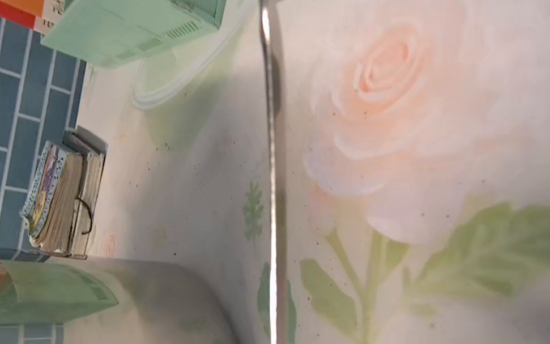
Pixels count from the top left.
Prompt: Which one is deeper in the image, the surface at (455, 37) or the surface at (174, 145)? Answer in a sentence.
Response: Seen from the camera, of the surface at (174, 145) and the surface at (455, 37) the further one is the surface at (174, 145).

Prompt: Tell me the distance between the surface at (356, 206) and the surface at (395, 35). Answer in a sentence.
Response: From the surface at (356, 206) to the surface at (395, 35) it is 76 mm.

Prompt: Which of these two is further from the camera: the surface at (356, 206), the surface at (288, 166)? Answer in a sentence.
Response: As for the surface at (356, 206) and the surface at (288, 166), the farther away is the surface at (288, 166).

